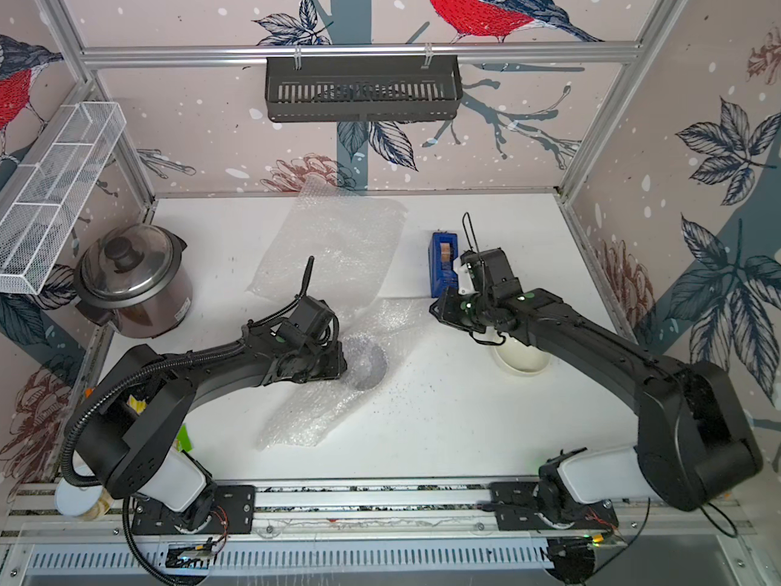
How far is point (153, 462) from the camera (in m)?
0.458
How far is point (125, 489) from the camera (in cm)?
44.1
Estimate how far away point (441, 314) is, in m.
0.788
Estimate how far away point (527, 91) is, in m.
1.053
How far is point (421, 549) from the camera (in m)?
0.717
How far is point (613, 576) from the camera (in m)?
0.696
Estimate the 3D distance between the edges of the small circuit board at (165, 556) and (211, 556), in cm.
7.9
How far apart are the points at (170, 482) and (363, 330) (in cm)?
43.2
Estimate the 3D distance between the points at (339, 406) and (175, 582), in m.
0.363
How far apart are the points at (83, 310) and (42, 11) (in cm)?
58.7
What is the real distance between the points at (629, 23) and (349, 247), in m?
0.770
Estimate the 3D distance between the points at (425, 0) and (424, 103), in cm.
20.2
